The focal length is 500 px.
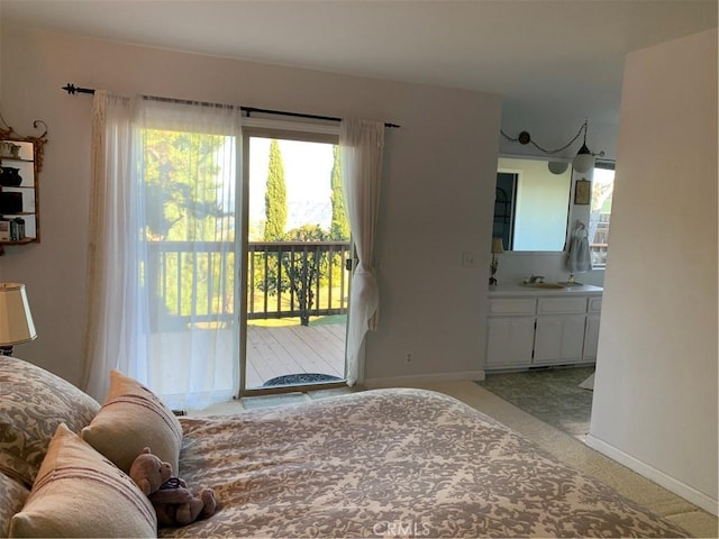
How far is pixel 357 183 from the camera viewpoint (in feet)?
12.9

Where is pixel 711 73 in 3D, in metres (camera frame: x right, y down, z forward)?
(1.84, -1.03, 2.63)

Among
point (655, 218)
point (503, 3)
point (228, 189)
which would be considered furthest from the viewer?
point (228, 189)

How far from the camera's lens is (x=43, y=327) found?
335 centimetres

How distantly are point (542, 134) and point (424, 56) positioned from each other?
7.85ft

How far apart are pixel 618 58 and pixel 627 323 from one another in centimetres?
169

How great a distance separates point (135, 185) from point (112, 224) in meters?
0.29

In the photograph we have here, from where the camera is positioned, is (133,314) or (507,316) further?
(507,316)

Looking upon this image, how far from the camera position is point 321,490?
153 centimetres

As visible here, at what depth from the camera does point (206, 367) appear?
3.71m

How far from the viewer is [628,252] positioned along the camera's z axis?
3.14 m

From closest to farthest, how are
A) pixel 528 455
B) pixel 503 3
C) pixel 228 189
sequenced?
pixel 528 455 → pixel 503 3 → pixel 228 189

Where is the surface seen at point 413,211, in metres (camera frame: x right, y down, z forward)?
(0.46, -0.49, 4.25)

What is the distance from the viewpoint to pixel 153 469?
55.3 inches

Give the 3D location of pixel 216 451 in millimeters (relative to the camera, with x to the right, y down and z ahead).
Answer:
(-512, 652, 1793)

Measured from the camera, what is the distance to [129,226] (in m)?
3.38

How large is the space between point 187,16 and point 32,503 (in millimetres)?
2550

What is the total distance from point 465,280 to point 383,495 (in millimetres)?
3209

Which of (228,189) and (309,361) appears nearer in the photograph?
(228,189)

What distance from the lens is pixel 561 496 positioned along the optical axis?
1.46 metres

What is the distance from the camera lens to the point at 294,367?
14.3 feet

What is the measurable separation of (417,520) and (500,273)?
426 centimetres

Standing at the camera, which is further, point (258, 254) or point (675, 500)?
point (258, 254)
